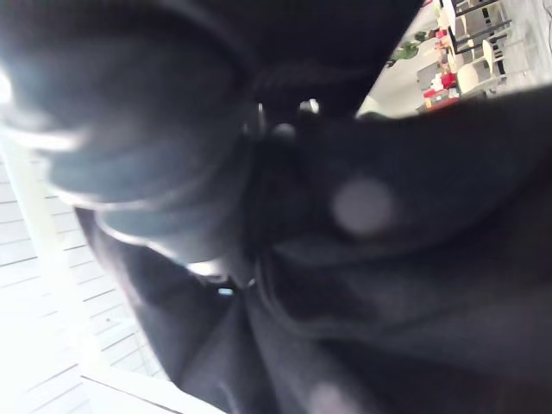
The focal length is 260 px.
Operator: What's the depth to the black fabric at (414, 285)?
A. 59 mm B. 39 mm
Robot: A.
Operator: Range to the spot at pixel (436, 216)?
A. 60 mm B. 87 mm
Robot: A.
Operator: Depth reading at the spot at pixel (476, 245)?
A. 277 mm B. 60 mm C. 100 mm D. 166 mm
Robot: B.
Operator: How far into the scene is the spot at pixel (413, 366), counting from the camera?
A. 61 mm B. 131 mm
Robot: A.
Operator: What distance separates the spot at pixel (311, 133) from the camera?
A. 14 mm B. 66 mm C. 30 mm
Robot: B.
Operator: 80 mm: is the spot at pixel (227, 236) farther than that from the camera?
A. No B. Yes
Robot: A.
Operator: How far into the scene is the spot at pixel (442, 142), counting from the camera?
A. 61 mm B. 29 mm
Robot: A.
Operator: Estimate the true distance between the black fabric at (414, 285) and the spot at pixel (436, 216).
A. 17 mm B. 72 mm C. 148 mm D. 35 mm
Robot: A.
